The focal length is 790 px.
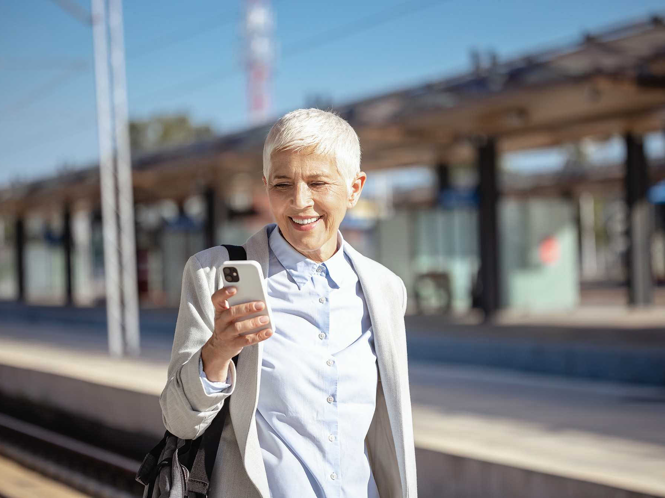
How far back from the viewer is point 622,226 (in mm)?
48984

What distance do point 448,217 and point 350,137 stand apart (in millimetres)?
19789

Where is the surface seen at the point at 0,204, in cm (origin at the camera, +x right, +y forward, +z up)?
(-1458, 3481, 198)

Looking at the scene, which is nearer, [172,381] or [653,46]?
[172,381]

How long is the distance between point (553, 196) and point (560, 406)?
29.4 m

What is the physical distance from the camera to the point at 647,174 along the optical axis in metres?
18.9

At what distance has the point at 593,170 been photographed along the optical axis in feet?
96.8

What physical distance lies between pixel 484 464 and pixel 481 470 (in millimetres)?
47

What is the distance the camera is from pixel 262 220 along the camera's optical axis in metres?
35.6

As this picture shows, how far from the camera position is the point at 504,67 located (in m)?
13.6

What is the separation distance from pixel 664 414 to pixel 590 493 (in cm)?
419

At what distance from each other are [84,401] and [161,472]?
25.2 ft

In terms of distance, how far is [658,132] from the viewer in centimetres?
1933

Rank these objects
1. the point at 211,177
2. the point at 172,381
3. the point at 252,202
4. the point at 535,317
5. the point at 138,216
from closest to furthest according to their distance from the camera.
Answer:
the point at 172,381
the point at 535,317
the point at 211,177
the point at 138,216
the point at 252,202

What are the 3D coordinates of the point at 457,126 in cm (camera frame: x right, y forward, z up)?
(276, 1752, 271)

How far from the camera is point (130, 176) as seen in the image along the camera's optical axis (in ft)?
80.8

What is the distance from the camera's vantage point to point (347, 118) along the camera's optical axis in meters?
16.1

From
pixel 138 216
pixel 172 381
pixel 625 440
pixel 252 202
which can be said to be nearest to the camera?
pixel 172 381

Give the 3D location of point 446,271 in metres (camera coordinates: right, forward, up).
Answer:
(3.05, 21.16, -0.60)

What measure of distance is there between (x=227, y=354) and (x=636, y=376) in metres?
9.43

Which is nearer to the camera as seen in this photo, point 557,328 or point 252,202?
point 557,328

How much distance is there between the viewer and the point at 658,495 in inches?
147

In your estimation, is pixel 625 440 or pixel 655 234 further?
pixel 655 234
